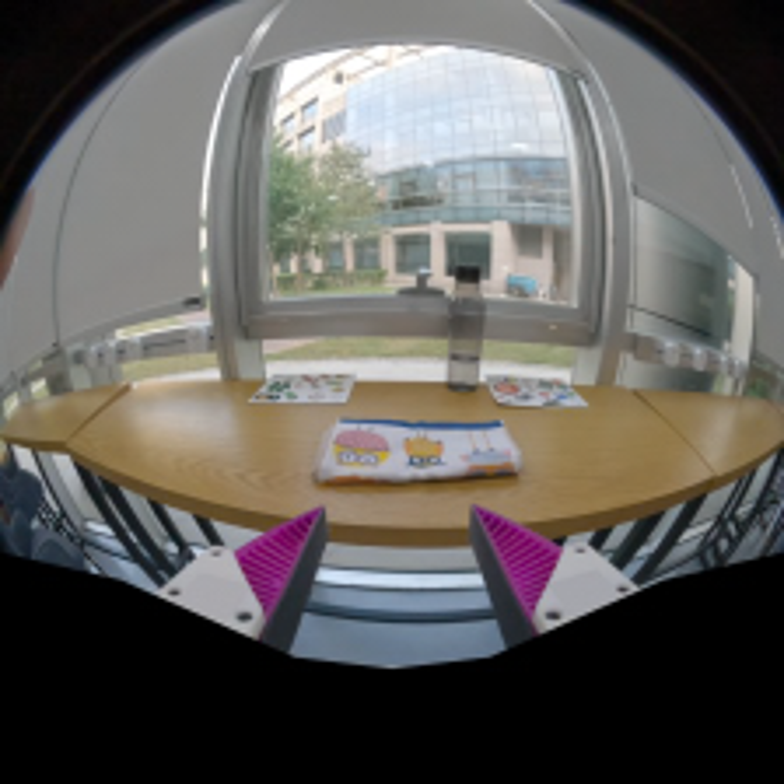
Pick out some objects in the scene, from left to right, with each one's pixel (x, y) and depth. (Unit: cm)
1. colorful sticker sheet: [281, 386]; 65.1 cm
2. colorful sticker sheet: [351, 449]; 41.1 cm
3. clear gray water bottle: [467, 309]; 54.8 cm
4. colorful sticker sheet: [509, 390]; 61.3 cm

